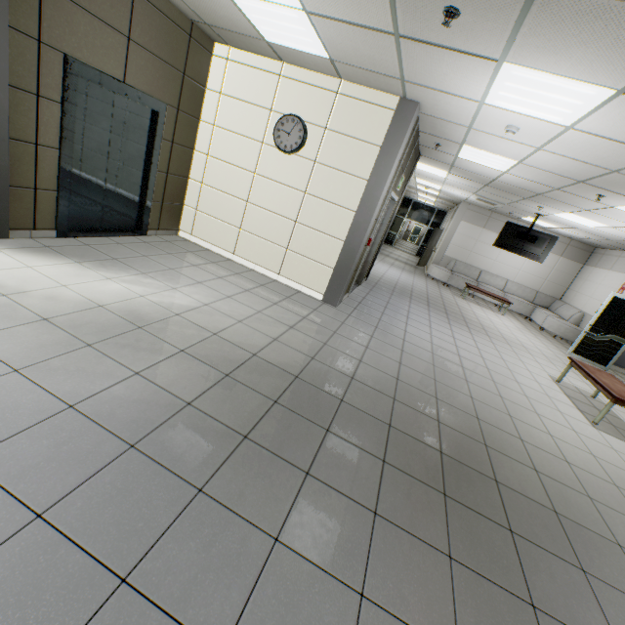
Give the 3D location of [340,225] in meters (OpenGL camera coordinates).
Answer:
(0.46, 1.46, -5.22)

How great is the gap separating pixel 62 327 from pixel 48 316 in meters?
0.20

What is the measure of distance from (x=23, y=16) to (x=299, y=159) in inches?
133

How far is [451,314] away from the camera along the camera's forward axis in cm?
832

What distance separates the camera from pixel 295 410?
268 cm

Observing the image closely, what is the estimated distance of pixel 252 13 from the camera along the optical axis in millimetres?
3676

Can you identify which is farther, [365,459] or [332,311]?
[332,311]

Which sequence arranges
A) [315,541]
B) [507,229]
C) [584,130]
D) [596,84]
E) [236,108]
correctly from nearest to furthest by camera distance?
[315,541] → [596,84] → [584,130] → [236,108] → [507,229]

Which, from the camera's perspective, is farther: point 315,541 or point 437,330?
point 437,330

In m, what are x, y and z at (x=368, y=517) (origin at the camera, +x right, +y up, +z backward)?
(0.36, -1.31, -2.00)

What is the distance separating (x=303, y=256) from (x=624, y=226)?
23.9ft

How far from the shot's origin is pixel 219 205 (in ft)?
19.2

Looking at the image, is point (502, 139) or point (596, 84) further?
point (502, 139)

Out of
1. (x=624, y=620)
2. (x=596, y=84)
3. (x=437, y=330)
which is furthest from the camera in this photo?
(x=437, y=330)

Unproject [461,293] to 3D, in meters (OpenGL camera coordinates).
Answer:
(5.71, 0.73, -11.98)

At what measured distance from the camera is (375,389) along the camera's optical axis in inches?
136

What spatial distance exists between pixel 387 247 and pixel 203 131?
1587 centimetres

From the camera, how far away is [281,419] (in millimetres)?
2525

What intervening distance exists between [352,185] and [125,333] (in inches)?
153

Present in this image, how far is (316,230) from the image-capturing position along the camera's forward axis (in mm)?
5371

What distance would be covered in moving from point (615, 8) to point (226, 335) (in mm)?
3799

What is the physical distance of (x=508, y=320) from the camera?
10570 millimetres

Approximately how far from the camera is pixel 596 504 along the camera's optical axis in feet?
9.66
